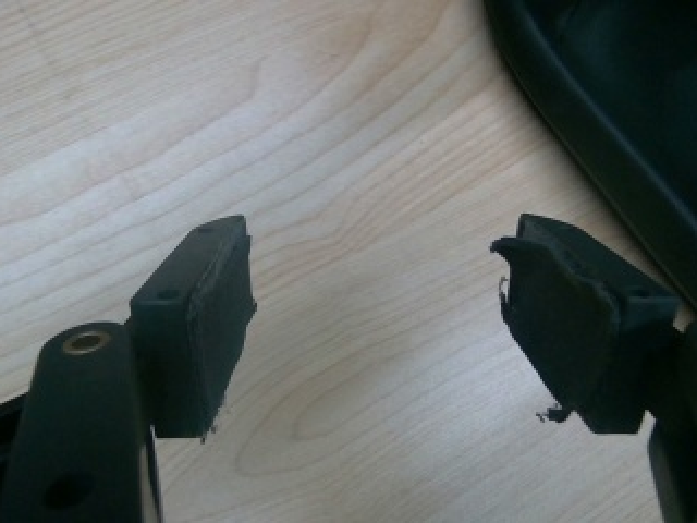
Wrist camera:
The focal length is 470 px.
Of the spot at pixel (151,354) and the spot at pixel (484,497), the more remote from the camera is the spot at pixel (484,497).
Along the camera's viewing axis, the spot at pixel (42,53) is 7.1 inches out.
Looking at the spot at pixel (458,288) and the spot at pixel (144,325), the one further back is the spot at pixel (458,288).
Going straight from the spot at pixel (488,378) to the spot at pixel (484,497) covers 1.6 inches.
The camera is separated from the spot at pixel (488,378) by 6.7 inches.
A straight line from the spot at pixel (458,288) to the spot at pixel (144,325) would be 4.9 inches long.
